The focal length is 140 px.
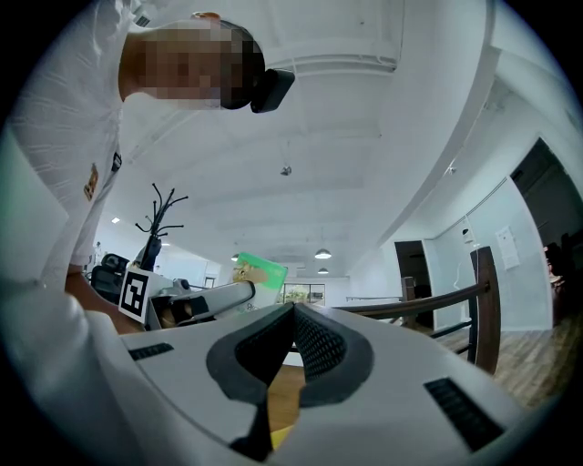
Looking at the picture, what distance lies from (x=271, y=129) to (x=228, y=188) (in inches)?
93.38

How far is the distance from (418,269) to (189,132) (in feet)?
34.026

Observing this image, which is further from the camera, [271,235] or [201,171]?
[271,235]

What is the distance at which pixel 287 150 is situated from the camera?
9.400 ft

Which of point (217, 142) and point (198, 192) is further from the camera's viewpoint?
point (198, 192)

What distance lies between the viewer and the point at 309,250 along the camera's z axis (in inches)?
286.10

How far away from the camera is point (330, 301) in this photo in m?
7.674

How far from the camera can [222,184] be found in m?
3.837

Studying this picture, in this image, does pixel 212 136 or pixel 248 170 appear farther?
pixel 248 170

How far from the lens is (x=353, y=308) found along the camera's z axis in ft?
2.207

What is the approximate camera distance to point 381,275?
3.516 meters

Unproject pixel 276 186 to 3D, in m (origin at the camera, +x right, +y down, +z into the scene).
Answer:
(-0.475, -1.424, 3.888)

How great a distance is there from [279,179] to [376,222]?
9.169ft

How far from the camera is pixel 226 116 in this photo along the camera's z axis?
2.109 metres

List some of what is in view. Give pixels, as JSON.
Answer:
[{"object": "package", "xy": [260, 272]}]

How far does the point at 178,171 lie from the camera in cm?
328.7

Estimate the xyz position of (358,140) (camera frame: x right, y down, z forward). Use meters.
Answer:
(1.415, -2.028, 2.460)

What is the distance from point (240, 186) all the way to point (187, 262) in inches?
286.09
